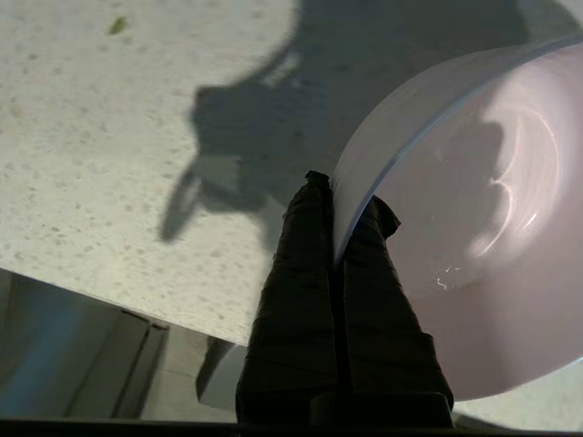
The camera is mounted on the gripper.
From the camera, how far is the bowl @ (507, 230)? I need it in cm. about 18.2 centimetres
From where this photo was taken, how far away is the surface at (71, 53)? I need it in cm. about 16.1 centimetres
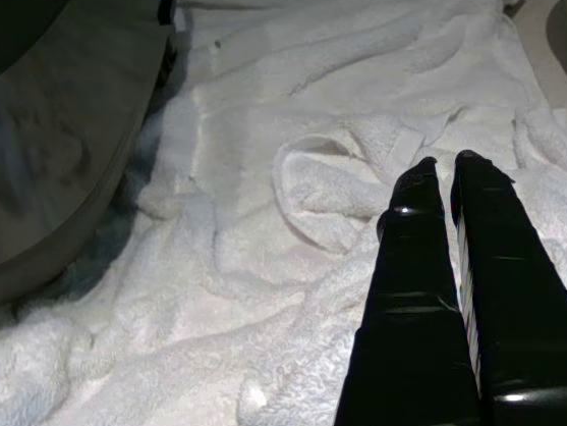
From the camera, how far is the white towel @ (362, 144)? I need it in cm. about 44.7 centimetres
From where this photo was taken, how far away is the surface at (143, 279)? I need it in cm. about 40.2 centimetres
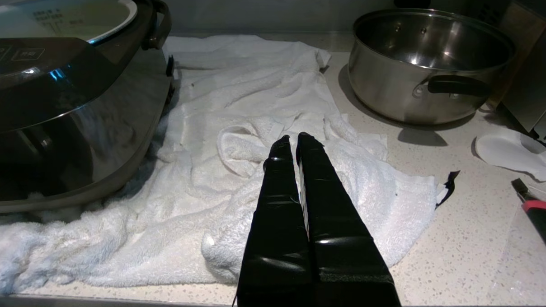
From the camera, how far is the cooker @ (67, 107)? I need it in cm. about 26.5 centimetres
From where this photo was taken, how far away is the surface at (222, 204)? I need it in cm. about 35.4 centimetres
